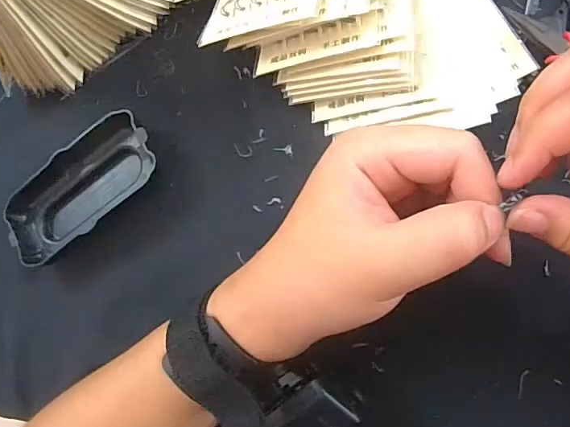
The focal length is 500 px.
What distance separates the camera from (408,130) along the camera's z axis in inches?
6.98

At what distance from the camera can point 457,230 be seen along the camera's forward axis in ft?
0.50

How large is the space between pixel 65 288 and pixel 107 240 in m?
0.04

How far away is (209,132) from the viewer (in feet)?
0.94

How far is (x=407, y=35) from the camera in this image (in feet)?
0.76

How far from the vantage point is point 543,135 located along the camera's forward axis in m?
0.15

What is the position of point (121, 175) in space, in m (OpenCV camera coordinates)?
(-0.099, -0.022, 0.288)

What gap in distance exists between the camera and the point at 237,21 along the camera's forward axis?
0.25m

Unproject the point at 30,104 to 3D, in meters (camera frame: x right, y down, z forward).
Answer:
(-0.183, -0.075, 0.316)

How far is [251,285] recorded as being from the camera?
201mm

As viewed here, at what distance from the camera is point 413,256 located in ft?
0.52

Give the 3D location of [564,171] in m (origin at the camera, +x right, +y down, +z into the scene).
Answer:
(0.157, -0.022, 0.247)

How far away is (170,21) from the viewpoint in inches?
11.93
